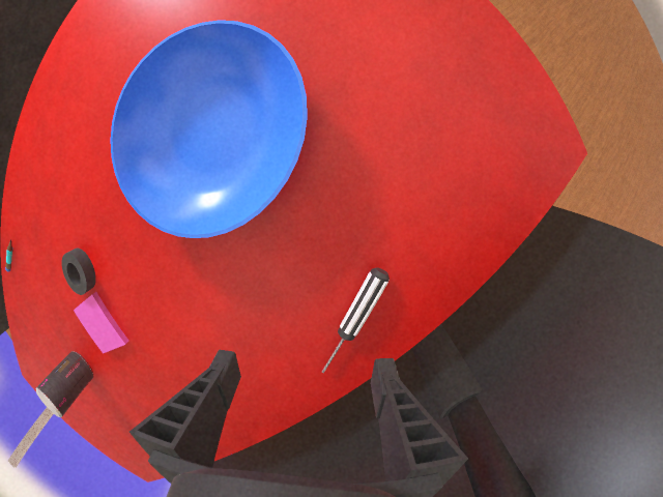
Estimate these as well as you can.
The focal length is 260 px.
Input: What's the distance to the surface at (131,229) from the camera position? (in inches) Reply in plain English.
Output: From the lens, the surface at (131,229) is about 8.4 inches away.
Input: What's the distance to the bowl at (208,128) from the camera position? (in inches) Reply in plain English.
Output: From the lens, the bowl at (208,128) is about 7.3 inches away.
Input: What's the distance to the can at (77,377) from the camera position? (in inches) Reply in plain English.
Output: From the lens, the can at (77,377) is about 9.7 inches away.
